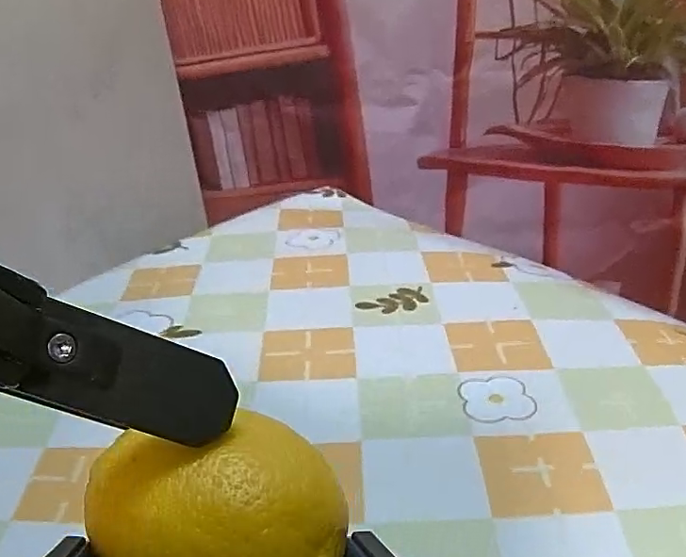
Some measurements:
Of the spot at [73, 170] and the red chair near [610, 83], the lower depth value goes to the red chair near [610, 83].
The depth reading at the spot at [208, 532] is twelve centimetres.
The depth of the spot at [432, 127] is eighty-three centimetres.
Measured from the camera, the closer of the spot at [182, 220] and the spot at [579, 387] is the spot at [579, 387].
